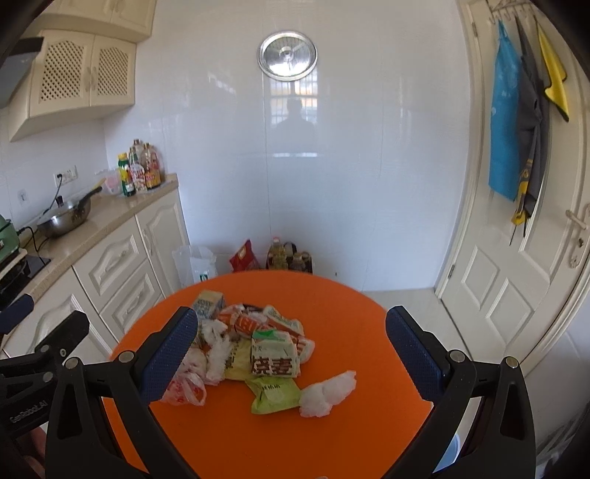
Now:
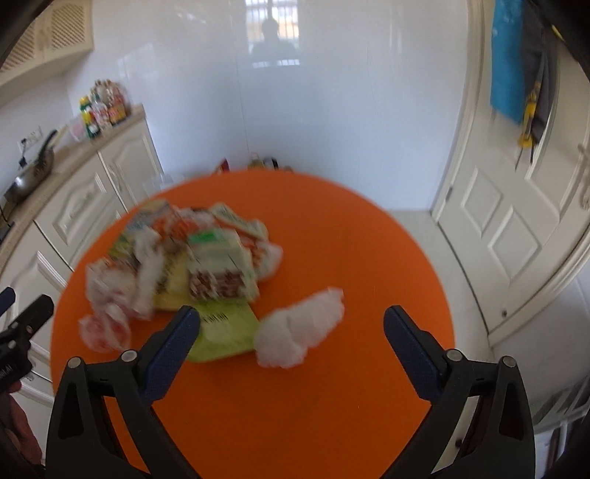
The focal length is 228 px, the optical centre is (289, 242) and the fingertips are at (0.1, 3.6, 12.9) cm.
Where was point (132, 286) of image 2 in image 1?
[203, 360]
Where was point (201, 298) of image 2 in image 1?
[260, 373]
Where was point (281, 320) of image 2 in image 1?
[318, 388]
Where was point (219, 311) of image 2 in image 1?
[273, 383]
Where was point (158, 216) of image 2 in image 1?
[218, 307]
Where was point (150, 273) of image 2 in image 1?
[220, 353]
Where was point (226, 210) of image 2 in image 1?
[275, 312]
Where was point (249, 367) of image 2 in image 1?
[295, 417]
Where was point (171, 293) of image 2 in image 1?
[235, 368]
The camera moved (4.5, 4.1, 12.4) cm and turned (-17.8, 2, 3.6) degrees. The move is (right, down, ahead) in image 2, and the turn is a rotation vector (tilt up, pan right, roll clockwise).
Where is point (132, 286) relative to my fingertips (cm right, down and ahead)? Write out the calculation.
Same point in image 1: (203, 360)
Lens distortion: too large to triangulate
Depth: about 21.1 cm
Right of the camera: about -17.9 cm
Down from the camera: about 5.0 cm
Offset = (right, down, depth) - fingertips = (-17.9, 5.0, 21.1) - (0.1, 3.6, 12.9) = (-18.0, 1.4, 8.2) cm
Between the fingers? no
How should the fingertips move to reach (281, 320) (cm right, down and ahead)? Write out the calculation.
Same point in image 1: (318, 388)
Lens distortion: too large to triangulate
Depth: about 17.9 cm
Right of the camera: about -0.7 cm
Down from the camera: about 6.4 cm
Offset = (right, down, depth) - fingertips = (-0.7, 6.4, 17.9) - (0.1, 3.6, 12.9) = (-0.8, 2.8, 5.0) cm
Between the fingers? no
